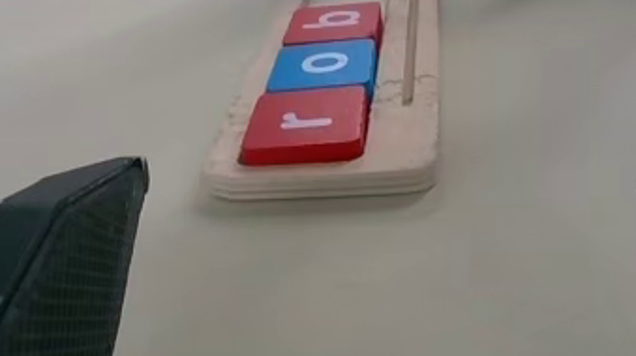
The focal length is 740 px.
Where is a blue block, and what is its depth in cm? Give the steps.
Pixel: (314, 66)
Edge pixels: (275, 65), (374, 67)
Span in the image = √((374 − 275)² + (67 − 65)²) = 99 px
Real span ≈ 3.1 cm
Distance = focal length × real span / span in the image = 740 × 3.1 / 99 = 23.2 cm
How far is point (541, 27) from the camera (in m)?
0.261
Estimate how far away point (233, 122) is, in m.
0.211
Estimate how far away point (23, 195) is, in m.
0.079
